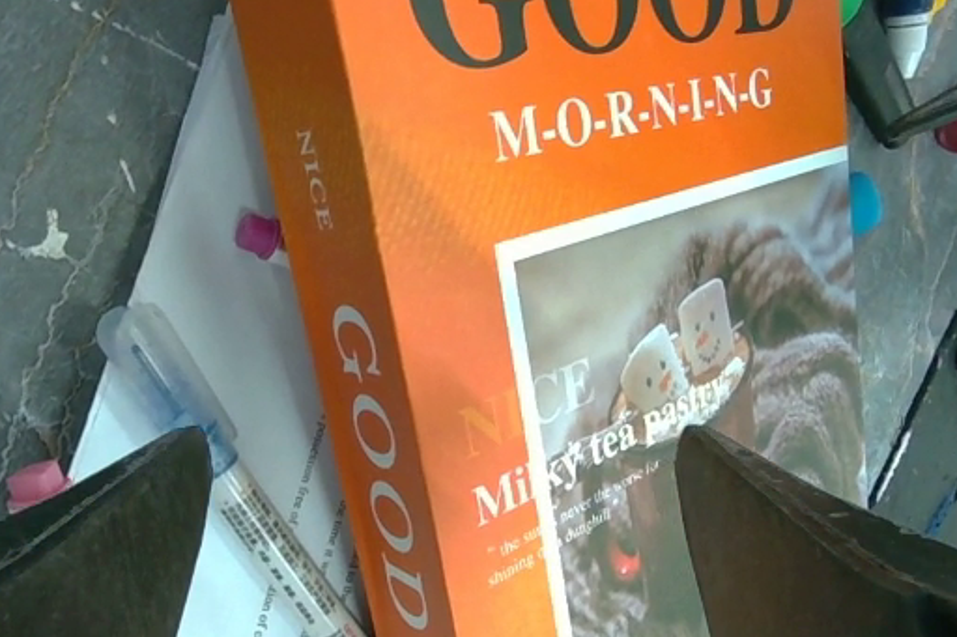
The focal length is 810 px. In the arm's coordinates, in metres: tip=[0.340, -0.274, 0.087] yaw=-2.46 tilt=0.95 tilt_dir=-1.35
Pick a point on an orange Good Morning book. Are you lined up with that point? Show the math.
Orange Good Morning book: at (546, 62)
Where the gripper would land, going straight down: (379, 426)
Offset right in the picture ~ 0.035 m
Offset up in the picture ~ 0.078 m
Picture right, in the arm's axes = (cos(yaw), sin(yaw)) = (cos(-2.46), sin(-2.46)) = (-0.777, -0.630)
Picture up, in the arm's axes = (-sin(yaw), cos(yaw)) = (0.630, -0.777)
Move = offset right * picture right + offset up * picture up = 0.035 * (-0.777, -0.630) + 0.078 * (0.630, -0.777) = (0.022, -0.083) m
New position = tip + move = (0.340, -0.274) + (0.022, -0.083) = (0.362, -0.357) m
Length of the move = sqrt(0.022**2 + (-0.083)**2) = 0.086 m
Lined up (within 0.02 m)? 0.086 >= 0.02, so no
